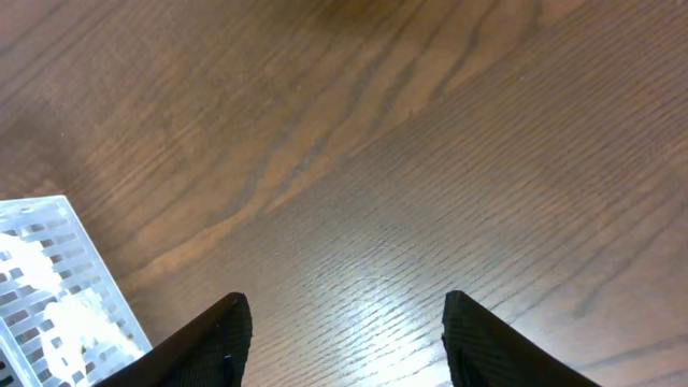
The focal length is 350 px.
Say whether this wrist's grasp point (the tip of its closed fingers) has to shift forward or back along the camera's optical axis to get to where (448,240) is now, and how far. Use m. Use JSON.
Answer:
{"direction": "forward", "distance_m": 0.151}

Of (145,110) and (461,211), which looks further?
(145,110)

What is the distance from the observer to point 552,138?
0.738ft

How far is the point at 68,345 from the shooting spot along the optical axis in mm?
238

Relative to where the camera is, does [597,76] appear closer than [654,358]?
Yes

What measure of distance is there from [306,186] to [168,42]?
0.149 meters

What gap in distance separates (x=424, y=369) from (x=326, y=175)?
16.4 cm

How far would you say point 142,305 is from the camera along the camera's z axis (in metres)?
0.295

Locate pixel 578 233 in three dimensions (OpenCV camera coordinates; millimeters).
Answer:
(159, 28, 231)

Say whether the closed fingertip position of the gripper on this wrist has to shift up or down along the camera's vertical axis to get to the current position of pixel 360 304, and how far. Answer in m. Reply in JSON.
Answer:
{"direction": "down", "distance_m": 0.050}

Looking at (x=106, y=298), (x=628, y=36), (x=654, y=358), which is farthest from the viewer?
(x=106, y=298)

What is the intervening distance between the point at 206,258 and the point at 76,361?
0.349ft

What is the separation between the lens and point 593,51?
214mm

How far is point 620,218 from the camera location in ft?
0.740

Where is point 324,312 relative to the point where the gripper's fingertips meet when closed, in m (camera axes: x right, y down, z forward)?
(-0.013, 0.058, 0.175)

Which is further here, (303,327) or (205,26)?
(303,327)

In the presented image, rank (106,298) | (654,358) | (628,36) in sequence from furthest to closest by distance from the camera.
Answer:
(106,298)
(654,358)
(628,36)

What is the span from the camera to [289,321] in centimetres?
27.5

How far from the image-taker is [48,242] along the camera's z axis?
10.23 inches

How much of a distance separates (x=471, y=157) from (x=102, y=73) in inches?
11.18

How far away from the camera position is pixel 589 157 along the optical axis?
0.732ft

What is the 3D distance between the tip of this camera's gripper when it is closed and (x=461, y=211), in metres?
0.170

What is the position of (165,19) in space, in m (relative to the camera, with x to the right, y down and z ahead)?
(-0.129, -0.127, 0.254)

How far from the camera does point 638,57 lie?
0.691ft

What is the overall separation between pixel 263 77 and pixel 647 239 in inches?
11.01

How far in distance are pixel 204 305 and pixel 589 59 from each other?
0.327m

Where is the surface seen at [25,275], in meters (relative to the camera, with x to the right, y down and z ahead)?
(-0.213, 0.057, 0.234)
